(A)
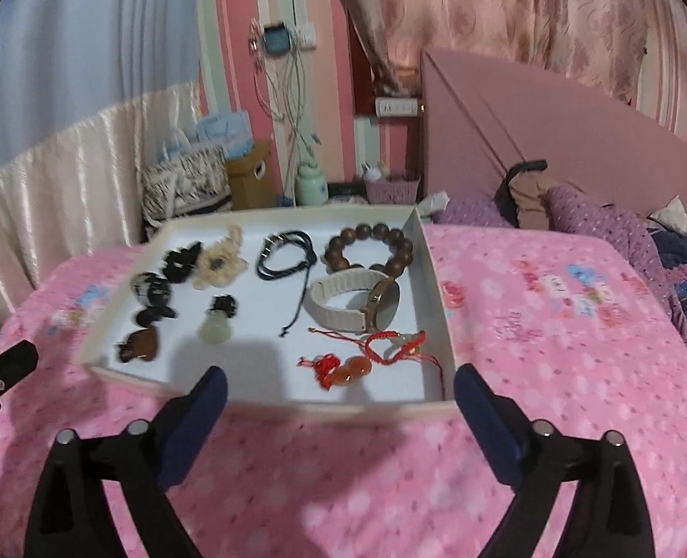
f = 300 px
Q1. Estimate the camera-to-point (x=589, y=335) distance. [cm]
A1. about 20.2 cm

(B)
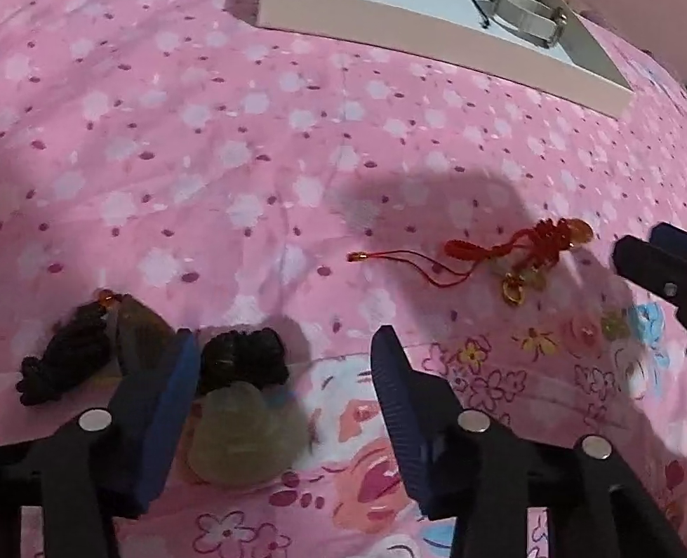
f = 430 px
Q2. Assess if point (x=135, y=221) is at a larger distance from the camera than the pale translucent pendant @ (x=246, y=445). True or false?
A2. true

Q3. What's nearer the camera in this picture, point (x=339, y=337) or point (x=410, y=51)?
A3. point (x=339, y=337)

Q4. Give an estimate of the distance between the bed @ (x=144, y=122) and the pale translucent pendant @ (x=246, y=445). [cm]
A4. about 14.6 cm

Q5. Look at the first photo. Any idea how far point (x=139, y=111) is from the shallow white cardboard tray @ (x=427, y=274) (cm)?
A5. about 74.5 cm

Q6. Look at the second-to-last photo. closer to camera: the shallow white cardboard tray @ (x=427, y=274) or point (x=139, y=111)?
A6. the shallow white cardboard tray @ (x=427, y=274)

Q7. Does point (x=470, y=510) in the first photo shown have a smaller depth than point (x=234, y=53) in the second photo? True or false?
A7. true

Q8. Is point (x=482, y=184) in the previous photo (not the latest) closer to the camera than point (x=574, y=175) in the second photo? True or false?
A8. false

